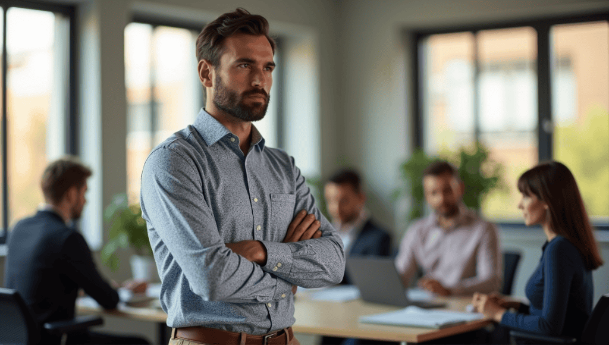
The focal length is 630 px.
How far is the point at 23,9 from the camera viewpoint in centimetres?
439

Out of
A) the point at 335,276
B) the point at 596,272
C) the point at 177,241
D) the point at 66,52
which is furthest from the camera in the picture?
the point at 66,52

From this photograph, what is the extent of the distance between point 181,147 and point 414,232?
8.76ft

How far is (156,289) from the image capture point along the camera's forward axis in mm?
3678

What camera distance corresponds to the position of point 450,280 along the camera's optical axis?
12.6 feet

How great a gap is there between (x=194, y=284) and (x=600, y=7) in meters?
4.99

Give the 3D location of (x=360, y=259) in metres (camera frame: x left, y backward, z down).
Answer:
(-0.28, -3.21, 0.44)

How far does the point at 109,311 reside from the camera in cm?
326

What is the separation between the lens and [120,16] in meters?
4.58

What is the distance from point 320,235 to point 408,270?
2199mm

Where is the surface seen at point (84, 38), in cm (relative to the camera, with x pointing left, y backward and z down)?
(158, -454, -96)

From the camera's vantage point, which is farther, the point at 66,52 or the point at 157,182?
the point at 66,52

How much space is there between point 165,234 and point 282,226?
411 millimetres

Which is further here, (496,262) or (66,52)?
(66,52)

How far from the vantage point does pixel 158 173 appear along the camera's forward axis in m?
1.73

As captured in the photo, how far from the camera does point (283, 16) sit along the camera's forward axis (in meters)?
5.74

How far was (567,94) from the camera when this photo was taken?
567 centimetres

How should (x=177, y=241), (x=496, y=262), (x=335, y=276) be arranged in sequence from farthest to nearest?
(x=496, y=262) > (x=335, y=276) > (x=177, y=241)

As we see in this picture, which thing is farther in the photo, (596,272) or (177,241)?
(596,272)

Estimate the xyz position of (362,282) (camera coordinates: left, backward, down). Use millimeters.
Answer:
(-307, -3336, 581)

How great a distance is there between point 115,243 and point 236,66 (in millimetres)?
2244

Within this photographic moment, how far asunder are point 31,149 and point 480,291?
321 centimetres

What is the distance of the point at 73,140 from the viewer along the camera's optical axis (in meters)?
4.62
